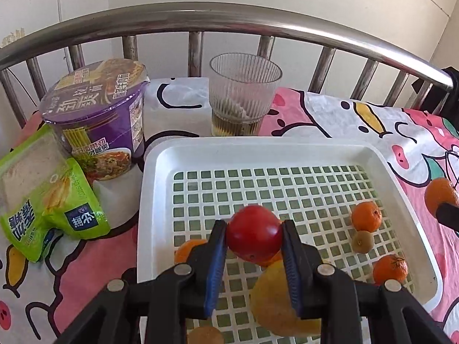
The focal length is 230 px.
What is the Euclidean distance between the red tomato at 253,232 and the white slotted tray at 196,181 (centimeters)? about 15.5cm
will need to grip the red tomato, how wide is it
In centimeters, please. about 2.9cm
